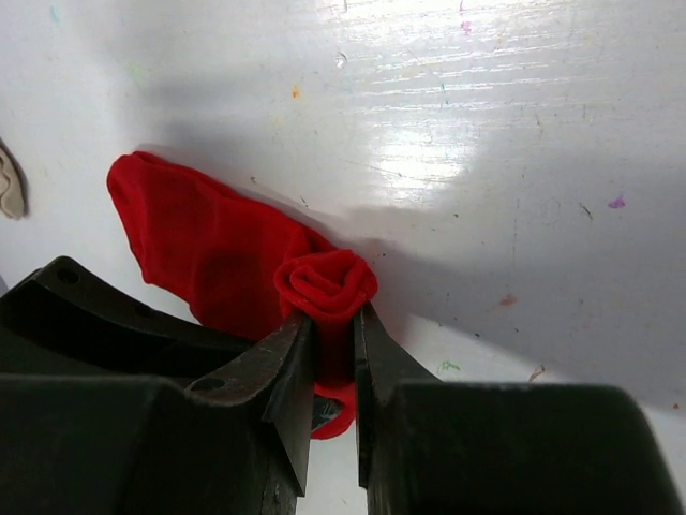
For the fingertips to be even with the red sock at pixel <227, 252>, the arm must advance 0.034 metres.
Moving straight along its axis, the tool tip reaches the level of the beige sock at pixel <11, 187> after 0.151 metres.
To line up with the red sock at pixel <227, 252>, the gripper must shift left.
